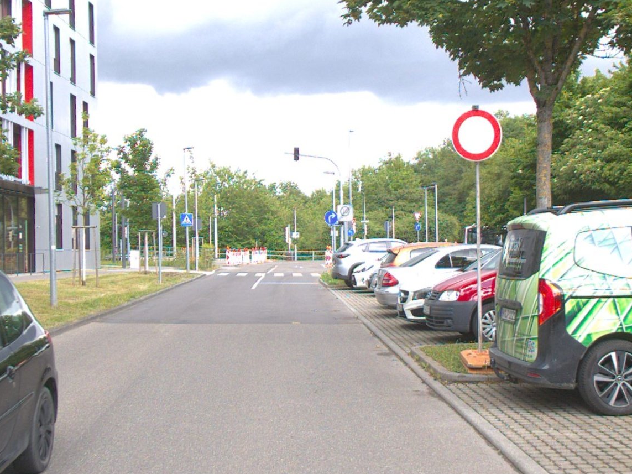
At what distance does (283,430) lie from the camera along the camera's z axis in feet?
25.1

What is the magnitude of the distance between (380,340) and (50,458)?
30.3 ft

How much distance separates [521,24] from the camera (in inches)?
438

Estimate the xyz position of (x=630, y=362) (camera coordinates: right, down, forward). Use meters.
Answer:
(2.80, 1.07, 7.99)

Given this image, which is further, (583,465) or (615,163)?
(615,163)

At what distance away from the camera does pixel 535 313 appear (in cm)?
816

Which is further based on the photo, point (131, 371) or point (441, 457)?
point (131, 371)

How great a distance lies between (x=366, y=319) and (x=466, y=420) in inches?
408

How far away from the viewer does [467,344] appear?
42.6 feet

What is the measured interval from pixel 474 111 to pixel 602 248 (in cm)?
304

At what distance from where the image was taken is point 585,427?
7671 mm

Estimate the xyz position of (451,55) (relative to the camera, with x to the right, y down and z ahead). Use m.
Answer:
(1.95, -2.48, 12.92)

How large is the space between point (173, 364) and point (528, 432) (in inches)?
224

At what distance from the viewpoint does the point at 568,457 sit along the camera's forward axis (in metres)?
6.58

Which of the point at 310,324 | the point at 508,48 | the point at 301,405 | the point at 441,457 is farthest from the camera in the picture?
the point at 310,324

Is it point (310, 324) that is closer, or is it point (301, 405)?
point (301, 405)

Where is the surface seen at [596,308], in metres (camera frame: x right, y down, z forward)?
(2.48, 0.61, 7.95)

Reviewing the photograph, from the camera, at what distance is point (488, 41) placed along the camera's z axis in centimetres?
1247

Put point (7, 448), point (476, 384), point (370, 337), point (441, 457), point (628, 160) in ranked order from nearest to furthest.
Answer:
point (7, 448) → point (441, 457) → point (476, 384) → point (370, 337) → point (628, 160)

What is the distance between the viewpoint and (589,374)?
7.94m

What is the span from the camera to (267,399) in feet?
30.2

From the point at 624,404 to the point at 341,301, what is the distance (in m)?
17.3

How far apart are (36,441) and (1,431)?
1040mm
